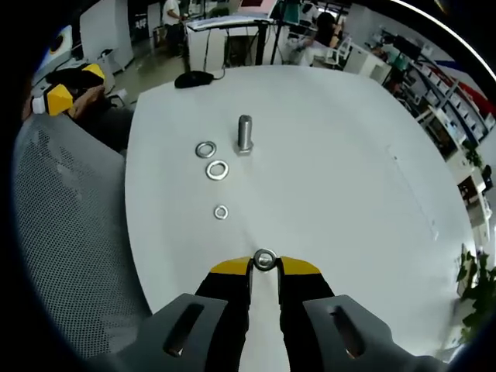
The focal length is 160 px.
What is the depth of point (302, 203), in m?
0.235
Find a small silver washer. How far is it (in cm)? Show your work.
Pixel: (218, 177)
Edge pixels: (205, 170), (228, 170)
Span in pixels = 228 - 205 = 23 px
Actual span ≈ 3.5 cm
Depth = focal length × actual span / span in pixels = 160 × 3.5 / 23 = 24.3 cm
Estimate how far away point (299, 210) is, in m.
0.229
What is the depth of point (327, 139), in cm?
30.7
